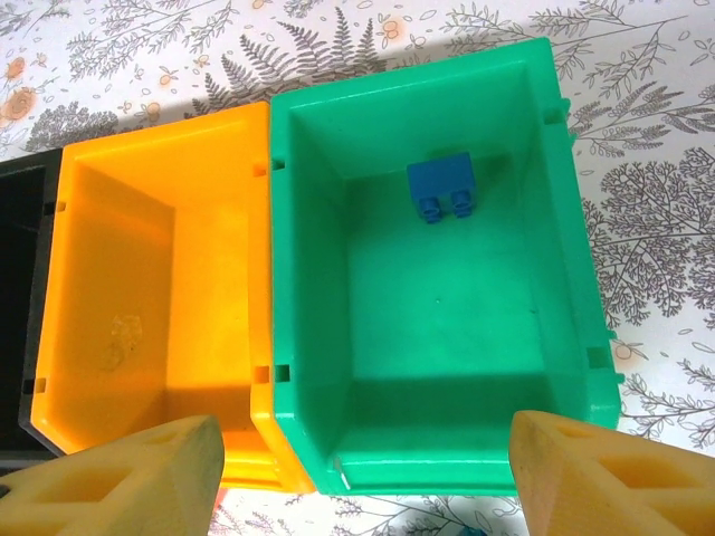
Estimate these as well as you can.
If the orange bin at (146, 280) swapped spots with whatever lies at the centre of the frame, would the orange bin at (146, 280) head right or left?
right
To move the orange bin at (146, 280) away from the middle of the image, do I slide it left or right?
left
